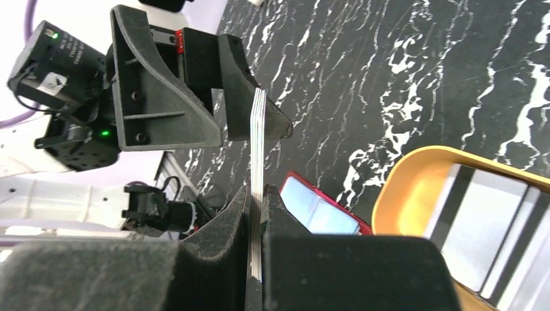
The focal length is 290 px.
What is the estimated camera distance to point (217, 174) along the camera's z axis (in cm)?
58.6

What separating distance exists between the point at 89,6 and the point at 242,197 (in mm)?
746

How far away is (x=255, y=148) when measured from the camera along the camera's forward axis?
13.3 cm

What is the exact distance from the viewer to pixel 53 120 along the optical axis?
12.45 inches

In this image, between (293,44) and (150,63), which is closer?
(150,63)

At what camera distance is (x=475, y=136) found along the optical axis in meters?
0.248

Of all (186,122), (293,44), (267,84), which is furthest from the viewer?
(267,84)

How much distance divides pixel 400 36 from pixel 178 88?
0.263 m

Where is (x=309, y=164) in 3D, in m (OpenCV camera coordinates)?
(0.046, 0.012, 0.394)

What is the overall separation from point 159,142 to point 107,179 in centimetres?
69.6

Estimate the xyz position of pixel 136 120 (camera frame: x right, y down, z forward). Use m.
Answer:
(-0.099, -0.025, 0.208)

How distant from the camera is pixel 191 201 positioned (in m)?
0.624

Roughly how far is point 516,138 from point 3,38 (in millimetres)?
854

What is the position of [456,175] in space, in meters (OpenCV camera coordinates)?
(0.151, 0.017, 0.243)

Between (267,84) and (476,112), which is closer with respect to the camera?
(476,112)

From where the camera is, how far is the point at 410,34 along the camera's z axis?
32.0 centimetres

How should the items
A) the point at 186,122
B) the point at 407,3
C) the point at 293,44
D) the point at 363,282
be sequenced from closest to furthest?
the point at 363,282 → the point at 186,122 → the point at 407,3 → the point at 293,44

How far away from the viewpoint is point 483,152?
241 mm

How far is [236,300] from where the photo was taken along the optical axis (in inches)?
2.43

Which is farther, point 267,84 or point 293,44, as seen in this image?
point 267,84

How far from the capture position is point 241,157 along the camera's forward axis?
53.1 cm

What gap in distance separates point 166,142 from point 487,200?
0.783ft

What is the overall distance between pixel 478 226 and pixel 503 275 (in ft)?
0.114
